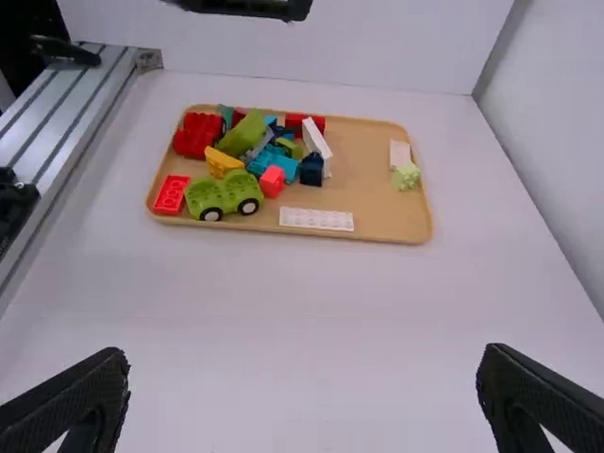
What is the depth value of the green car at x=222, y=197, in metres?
0.465 m
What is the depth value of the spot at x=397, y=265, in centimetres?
46.0 cm
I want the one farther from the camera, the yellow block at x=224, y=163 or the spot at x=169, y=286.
The yellow block at x=224, y=163
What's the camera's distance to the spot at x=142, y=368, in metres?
0.350 m
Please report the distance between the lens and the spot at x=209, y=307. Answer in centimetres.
39.8 cm
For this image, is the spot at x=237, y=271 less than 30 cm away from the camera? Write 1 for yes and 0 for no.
0
